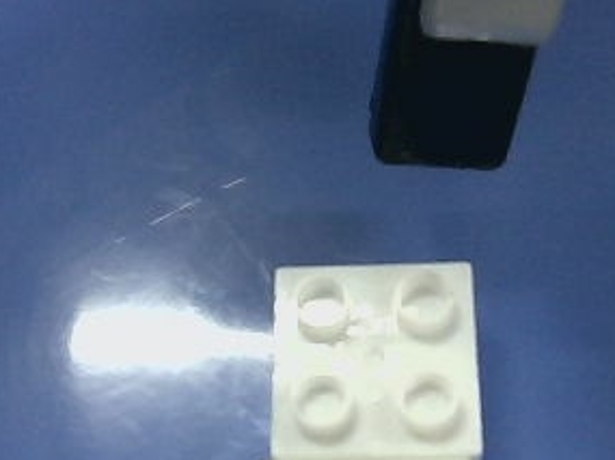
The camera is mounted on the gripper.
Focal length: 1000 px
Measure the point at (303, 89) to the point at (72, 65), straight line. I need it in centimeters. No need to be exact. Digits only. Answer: 5
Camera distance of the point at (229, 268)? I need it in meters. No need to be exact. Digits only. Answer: 0.18
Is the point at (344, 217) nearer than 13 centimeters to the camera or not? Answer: no
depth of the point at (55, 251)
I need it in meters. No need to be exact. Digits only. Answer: 0.19
